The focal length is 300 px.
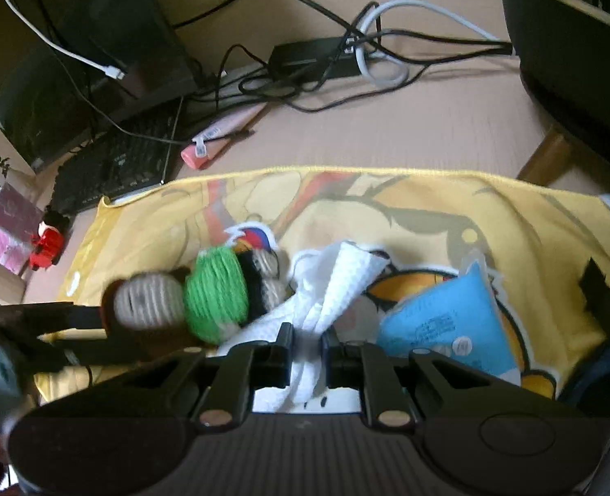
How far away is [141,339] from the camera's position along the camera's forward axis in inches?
6.37

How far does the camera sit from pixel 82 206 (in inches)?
16.47

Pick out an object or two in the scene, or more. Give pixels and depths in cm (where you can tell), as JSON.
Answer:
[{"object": "white waffle cloth", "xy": [337, 280], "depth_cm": 14.3}, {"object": "power brick", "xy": [314, 56]}, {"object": "black keyboard", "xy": [116, 170], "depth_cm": 36.7}, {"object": "wooden leg", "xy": [547, 156], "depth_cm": 15.0}, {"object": "yellow cloth", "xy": [426, 195], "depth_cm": 20.2}, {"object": "blue packet", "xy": [447, 321], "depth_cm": 12.1}]

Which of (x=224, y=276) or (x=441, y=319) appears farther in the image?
(x=224, y=276)

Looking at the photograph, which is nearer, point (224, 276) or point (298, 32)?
point (224, 276)

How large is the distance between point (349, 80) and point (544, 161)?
0.778 feet

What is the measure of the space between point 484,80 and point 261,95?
0.825 ft

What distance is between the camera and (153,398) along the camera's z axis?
5.5 centimetres

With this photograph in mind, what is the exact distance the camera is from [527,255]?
0.494 feet

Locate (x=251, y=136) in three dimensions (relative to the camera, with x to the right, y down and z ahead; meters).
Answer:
(-0.059, -0.125, 0.324)

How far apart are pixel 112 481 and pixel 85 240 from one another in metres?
0.461

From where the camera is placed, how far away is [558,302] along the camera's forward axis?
13.0 centimetres

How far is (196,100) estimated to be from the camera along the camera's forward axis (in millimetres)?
383

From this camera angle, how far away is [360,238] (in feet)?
0.674

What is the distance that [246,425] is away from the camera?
51mm

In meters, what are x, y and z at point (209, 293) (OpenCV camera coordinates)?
(-0.058, 0.027, 0.177)

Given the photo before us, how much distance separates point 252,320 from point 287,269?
4.9 cm

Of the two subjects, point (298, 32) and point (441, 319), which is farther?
point (298, 32)
